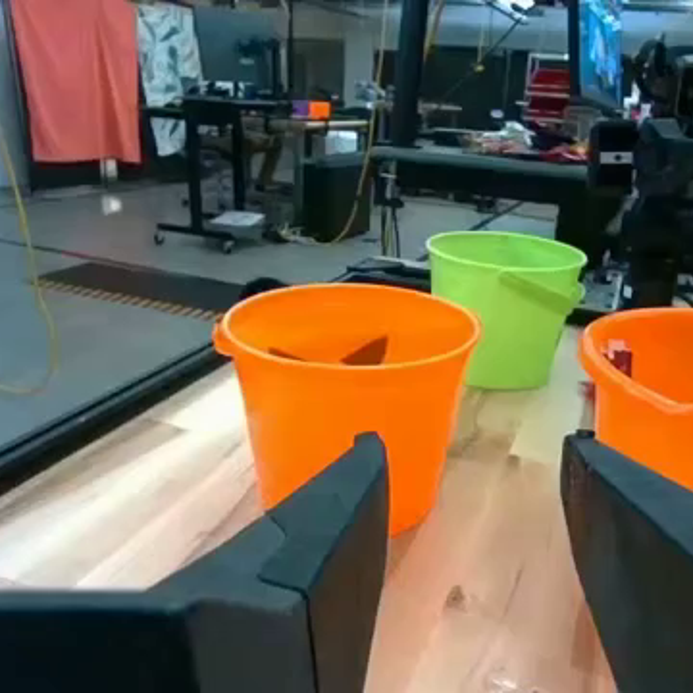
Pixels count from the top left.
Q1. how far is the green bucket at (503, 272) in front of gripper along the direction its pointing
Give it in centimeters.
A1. It's 40.5 cm.

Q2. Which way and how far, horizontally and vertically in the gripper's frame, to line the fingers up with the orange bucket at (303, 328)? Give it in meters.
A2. Shift 0.090 m left and 0.072 m down.

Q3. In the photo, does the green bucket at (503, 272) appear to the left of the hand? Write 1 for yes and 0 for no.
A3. 0

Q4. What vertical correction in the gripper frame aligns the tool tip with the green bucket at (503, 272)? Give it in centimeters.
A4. It's 5.7 cm down in the gripper's frame.

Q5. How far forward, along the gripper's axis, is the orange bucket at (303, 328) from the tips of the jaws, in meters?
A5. It's 0.300 m.

